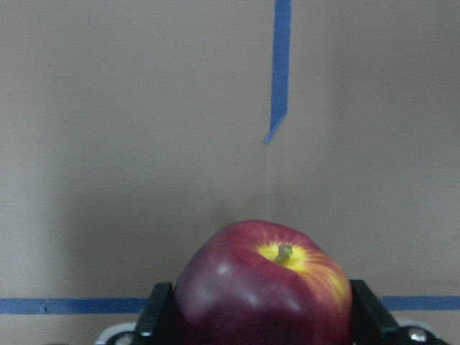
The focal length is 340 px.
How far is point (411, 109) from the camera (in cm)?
20.4
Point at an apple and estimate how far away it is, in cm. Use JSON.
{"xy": [259, 285], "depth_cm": 12.9}
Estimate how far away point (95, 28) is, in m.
0.190
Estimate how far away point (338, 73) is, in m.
0.199
